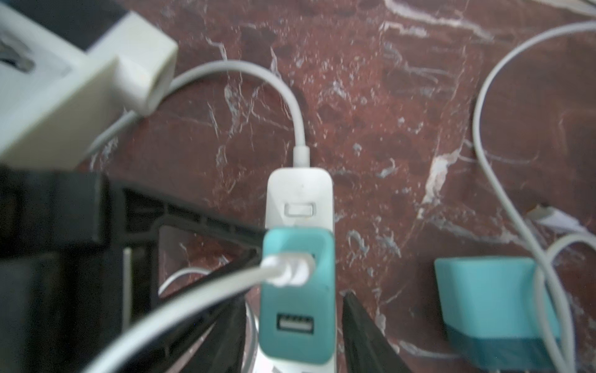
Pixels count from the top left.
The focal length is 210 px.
Depth reading at the teal cube-shaped USB charger at (309, 290)?
[a] 82mm
[b] 148mm
[a]
Which is at less depth: the surface at (168, 76) or the surface at (253, 19)?
[a] the surface at (253, 19)
[b] the surface at (168, 76)
[b]
Which of the two, the surface at (462, 14) or the surface at (403, 202), is further from the camera?
[a] the surface at (462, 14)
[b] the surface at (403, 202)
[a]
Which is the more distant of the surface at (536, 186) and the surface at (203, 213)?
[a] the surface at (536, 186)
[b] the surface at (203, 213)
[a]
What is the distance between the camera and the surface at (155, 246)?
[a] 74mm
[b] 153mm
[c] 318mm
[a]
What's the straight distance from the teal cube-shaped USB charger at (309, 290) over to the surface at (203, 213)?
[a] 52mm
[b] 98mm
[a]
